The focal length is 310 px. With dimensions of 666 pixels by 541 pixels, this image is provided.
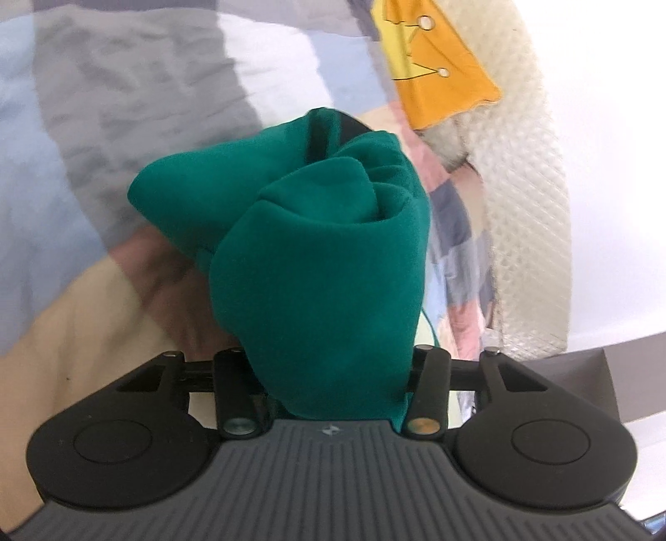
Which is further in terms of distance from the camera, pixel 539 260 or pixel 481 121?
pixel 539 260

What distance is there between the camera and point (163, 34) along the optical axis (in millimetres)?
167

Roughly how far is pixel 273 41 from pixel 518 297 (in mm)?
1324

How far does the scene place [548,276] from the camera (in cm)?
111.5

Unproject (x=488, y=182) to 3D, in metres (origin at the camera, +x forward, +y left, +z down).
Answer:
(1.022, -0.559, -0.290)

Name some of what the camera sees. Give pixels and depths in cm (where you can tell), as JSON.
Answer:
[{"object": "blurred patchwork bedspread", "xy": [75, 125]}, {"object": "orange pillow", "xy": [441, 71], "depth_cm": 76.2}, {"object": "green garment", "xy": [316, 258]}, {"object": "cream quilted blanket", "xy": [525, 208], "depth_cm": 102.3}]

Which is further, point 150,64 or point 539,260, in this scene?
point 539,260

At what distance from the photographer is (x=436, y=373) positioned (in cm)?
8.6

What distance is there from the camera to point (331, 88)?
0.417m

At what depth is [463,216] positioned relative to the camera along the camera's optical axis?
819 mm

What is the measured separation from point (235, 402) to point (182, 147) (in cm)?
19.2

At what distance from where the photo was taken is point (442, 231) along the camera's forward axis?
79.8cm

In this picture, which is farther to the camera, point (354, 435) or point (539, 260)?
point (539, 260)

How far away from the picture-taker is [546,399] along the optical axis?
0.199 ft

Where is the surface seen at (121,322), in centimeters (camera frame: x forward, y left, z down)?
(14.5, 11.8, 3.3)

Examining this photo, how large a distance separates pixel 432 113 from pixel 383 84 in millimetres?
271

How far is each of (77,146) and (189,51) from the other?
132mm

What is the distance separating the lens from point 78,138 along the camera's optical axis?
122 mm
